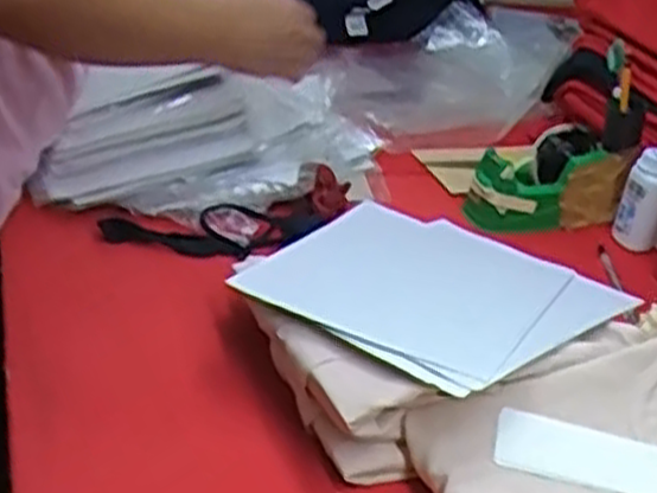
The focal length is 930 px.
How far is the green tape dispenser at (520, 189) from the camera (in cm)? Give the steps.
Edges: (471, 177), (626, 177)
Real size ≈ 16.0 cm
Apparent size = 626 − 471 = 155 px
Depth = focal length × real size / apparent size = 930 × 16.0 / 155 = 96.0 cm
